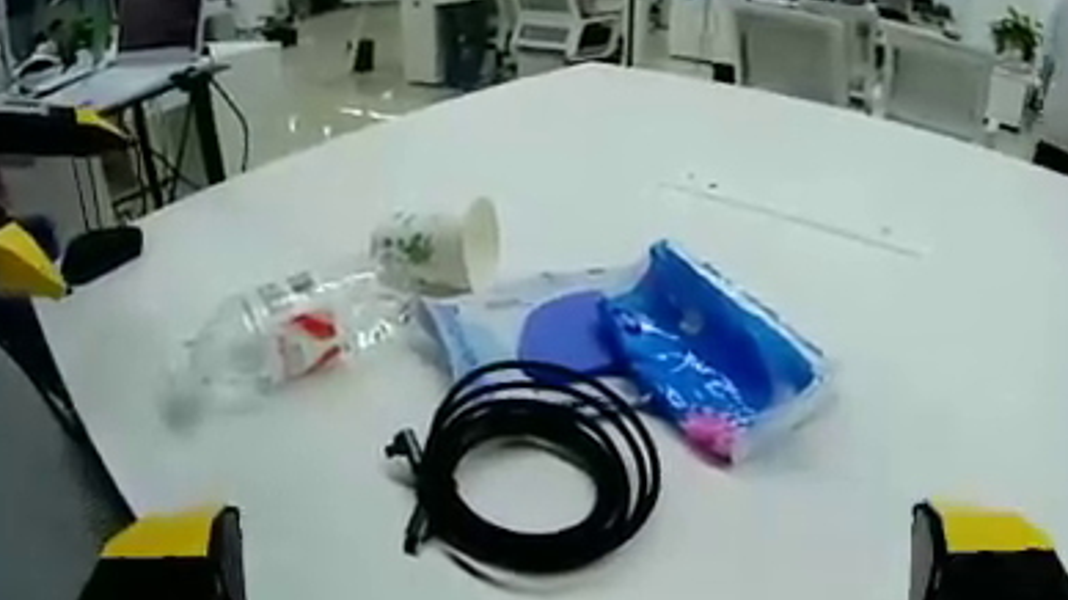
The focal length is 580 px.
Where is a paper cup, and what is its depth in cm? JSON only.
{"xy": [428, 249], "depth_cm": 40.5}
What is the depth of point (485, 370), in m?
0.302
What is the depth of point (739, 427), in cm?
29.3
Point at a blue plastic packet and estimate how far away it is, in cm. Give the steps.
Position in the image: (714, 359)
Edges: (660, 410), (759, 300)
Span in the image = √((759 − 660)² + (410 − 300)²) = 148 px
Physical span ≈ 8.6 cm
Depth = focal length × physical span ÷ span in the image = 580 × 8.6 ÷ 148 = 33.7 cm
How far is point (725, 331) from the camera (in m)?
0.329
